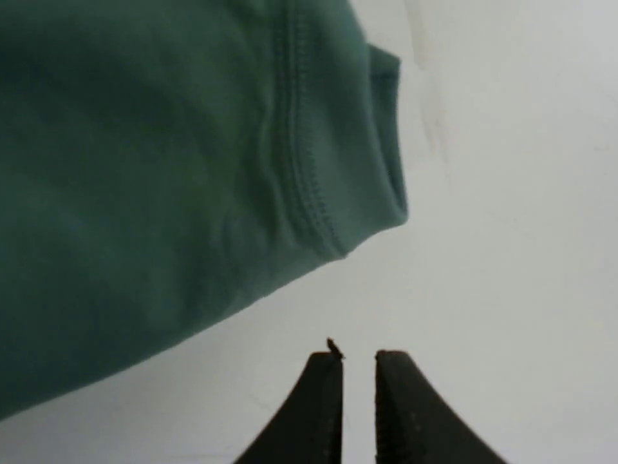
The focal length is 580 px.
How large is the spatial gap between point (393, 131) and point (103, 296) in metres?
0.13

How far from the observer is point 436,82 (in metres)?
0.22

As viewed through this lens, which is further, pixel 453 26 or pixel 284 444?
pixel 453 26

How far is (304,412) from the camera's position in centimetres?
8.9

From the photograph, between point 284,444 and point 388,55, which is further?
point 388,55

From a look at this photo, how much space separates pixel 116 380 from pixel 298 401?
0.17 metres

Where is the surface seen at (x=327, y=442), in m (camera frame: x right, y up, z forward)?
(0.003, -0.030, 0.083)

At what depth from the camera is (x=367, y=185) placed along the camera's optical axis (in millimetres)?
221

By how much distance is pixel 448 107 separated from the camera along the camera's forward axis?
0.721 ft

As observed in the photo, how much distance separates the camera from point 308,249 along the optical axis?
22.6 cm

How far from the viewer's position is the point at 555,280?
230 millimetres

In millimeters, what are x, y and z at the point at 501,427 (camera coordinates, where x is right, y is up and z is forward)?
(82, -83, 244)

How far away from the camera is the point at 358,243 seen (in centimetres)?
22.7

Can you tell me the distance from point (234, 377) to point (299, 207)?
73 mm

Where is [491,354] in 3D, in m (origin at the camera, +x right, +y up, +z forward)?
(0.076, -0.051, 0.238)

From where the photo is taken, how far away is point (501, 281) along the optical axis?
232 mm

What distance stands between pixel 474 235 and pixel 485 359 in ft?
0.17

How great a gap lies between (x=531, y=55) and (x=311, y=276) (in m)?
0.12

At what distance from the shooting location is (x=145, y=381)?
9.13 inches

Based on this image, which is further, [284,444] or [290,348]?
[290,348]
